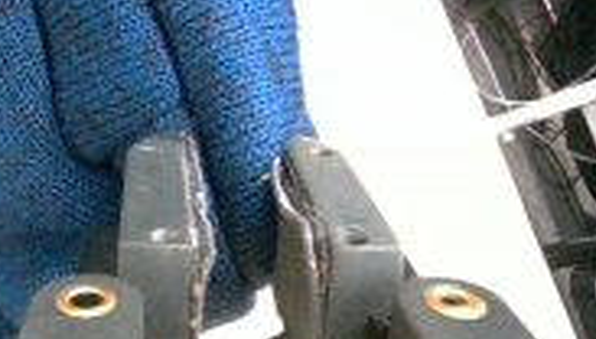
The depth of the point at column 477, row 34 is 201 centimeters.
The depth of the point at column 372, row 265 is 8 centimeters.
The depth of the point at column 170, row 197 is 8 centimeters.
The depth of the point at column 174, row 60 is 11 centimeters.
